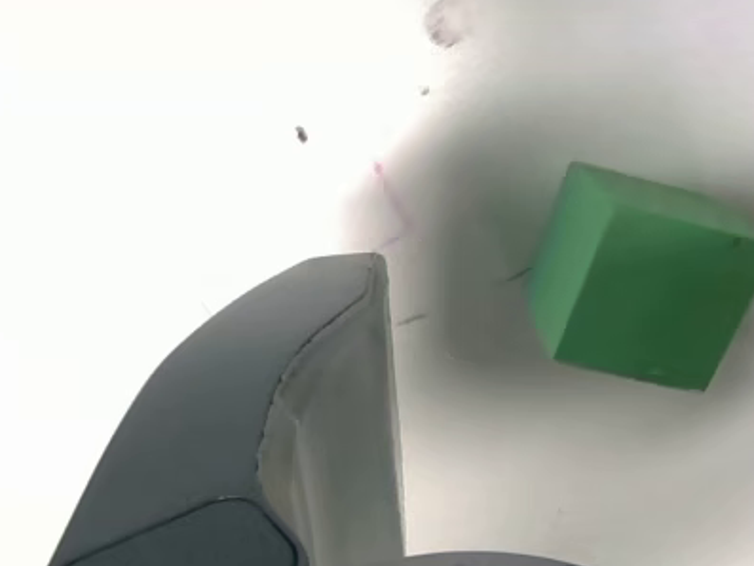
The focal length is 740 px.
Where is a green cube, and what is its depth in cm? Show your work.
Position in the image: (646, 274)
Edge pixels: (541, 243), (739, 321)
Apparent size = √((739 - 541)² + (321 - 243)²) = 213 px
Physical size ≈ 5.1 cm
Depth = focal length · physical size / apparent size = 740 · 5.1 / 213 = 17.7 cm
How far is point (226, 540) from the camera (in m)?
0.071
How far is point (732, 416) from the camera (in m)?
0.228
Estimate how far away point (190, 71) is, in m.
0.182
